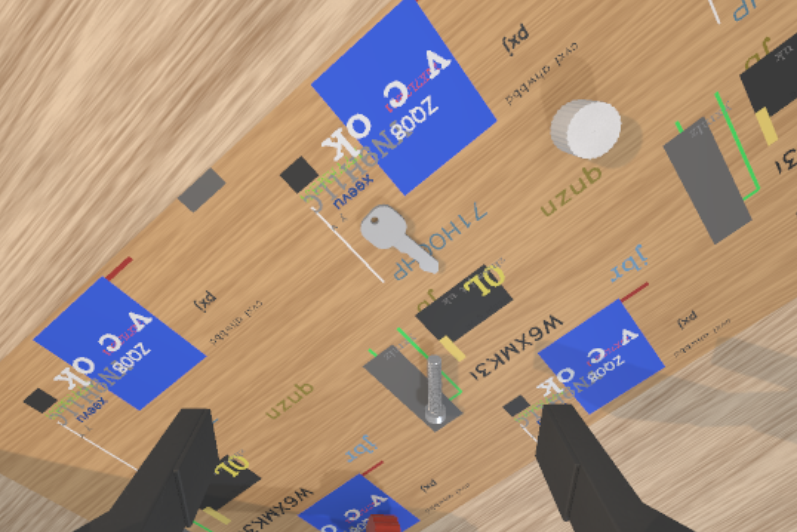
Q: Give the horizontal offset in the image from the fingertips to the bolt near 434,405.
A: Close to 3.3 centimetres to the right.
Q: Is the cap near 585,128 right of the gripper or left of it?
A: Right, no doubt.
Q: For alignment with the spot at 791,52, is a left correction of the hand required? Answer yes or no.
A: No
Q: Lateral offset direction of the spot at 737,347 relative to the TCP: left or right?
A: From what I can see, right.
